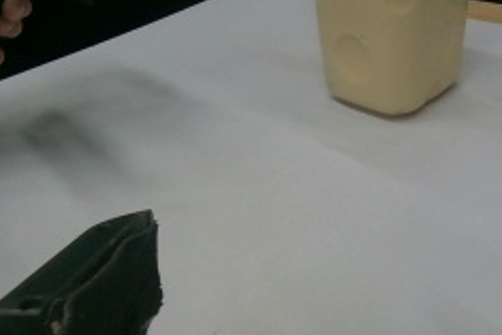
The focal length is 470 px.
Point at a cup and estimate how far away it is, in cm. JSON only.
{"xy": [394, 24], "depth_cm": 27.6}
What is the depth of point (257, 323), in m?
0.21
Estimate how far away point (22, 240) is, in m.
0.28
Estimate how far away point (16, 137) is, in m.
0.39
